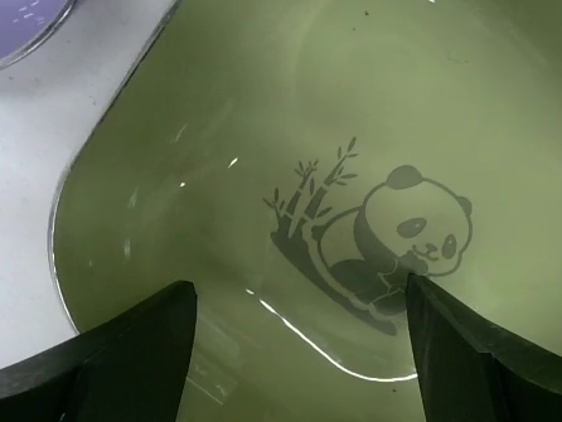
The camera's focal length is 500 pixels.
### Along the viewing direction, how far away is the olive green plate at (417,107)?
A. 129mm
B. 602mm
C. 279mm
A.

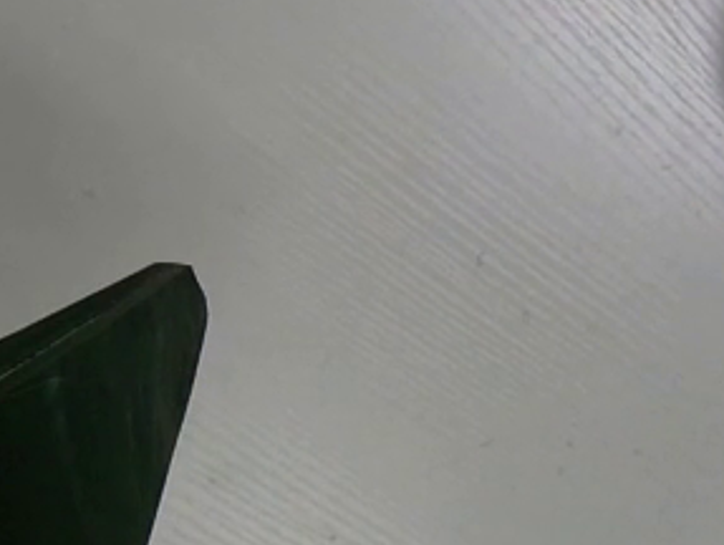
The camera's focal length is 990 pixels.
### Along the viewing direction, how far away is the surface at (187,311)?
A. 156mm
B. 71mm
A.

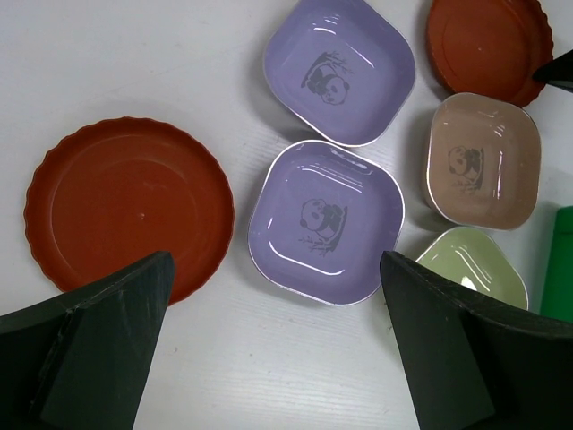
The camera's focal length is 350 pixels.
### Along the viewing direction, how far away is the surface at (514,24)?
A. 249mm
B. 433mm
B.

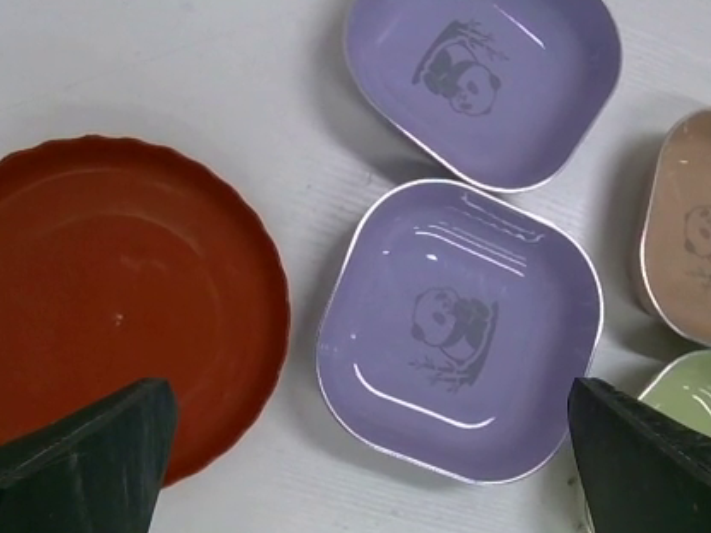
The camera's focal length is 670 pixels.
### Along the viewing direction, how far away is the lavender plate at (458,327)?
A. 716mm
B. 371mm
B.

